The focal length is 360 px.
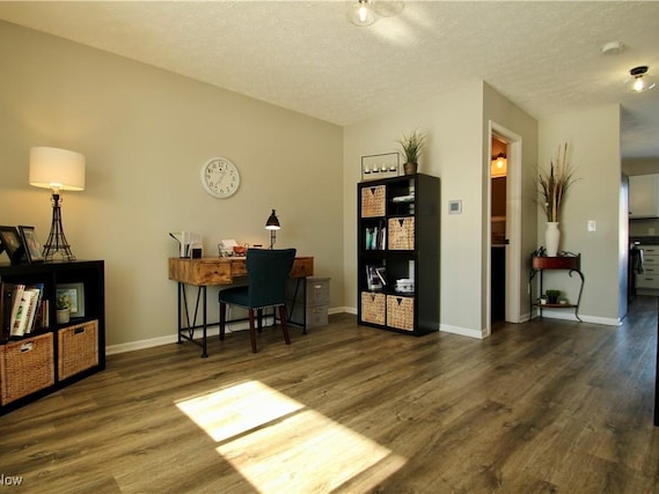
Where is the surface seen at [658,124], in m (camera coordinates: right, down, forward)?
(4.32, -1.61, 4.75)

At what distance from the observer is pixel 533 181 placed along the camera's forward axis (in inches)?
180

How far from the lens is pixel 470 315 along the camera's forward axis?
3644 mm

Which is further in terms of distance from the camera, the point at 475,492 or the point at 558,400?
the point at 558,400

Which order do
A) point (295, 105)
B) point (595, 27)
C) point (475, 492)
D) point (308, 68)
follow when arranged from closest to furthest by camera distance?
point (475, 492)
point (595, 27)
point (308, 68)
point (295, 105)

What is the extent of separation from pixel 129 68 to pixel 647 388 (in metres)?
4.60

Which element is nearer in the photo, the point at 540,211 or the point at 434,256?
the point at 434,256

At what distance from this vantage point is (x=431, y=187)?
3.79m

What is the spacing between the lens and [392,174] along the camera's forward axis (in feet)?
14.2

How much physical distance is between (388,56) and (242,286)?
8.25 feet

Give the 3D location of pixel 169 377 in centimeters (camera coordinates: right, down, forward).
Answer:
(-112, 92, 254)

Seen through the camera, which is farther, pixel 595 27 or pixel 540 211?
pixel 540 211

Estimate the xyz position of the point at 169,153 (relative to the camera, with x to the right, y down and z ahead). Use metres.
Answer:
(-1.48, -0.87, 3.35)

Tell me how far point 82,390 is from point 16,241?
1.04 meters

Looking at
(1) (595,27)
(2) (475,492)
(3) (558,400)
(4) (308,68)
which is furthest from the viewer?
(4) (308,68)

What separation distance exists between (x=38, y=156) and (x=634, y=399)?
406 centimetres

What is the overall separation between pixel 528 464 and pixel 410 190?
287 centimetres

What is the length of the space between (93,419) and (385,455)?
1.55m

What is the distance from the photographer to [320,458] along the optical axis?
5.24 feet

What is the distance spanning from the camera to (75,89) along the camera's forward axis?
2.86 meters

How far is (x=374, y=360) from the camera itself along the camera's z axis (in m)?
2.91

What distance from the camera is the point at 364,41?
286cm

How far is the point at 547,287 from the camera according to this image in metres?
4.65
